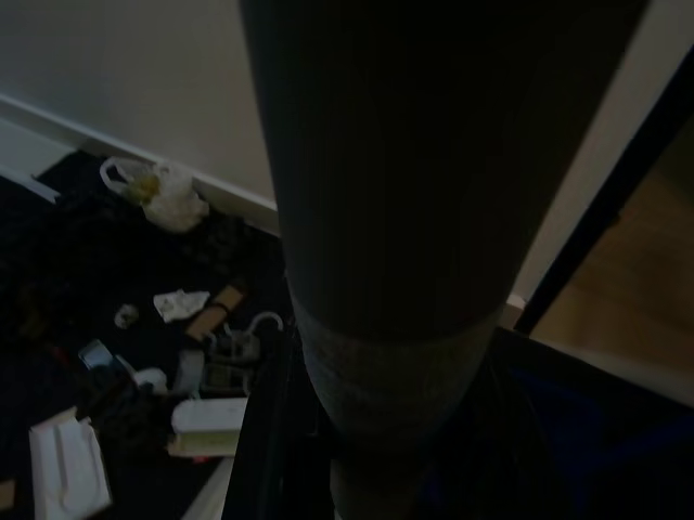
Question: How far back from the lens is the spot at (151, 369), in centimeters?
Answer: 76.9 cm

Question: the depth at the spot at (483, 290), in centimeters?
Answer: 5.3 cm

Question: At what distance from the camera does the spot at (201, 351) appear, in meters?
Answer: 0.797 m

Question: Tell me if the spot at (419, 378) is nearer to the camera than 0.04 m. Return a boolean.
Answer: false

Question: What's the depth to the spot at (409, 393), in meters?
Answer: 0.060 m

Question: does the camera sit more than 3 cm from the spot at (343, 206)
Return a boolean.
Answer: true

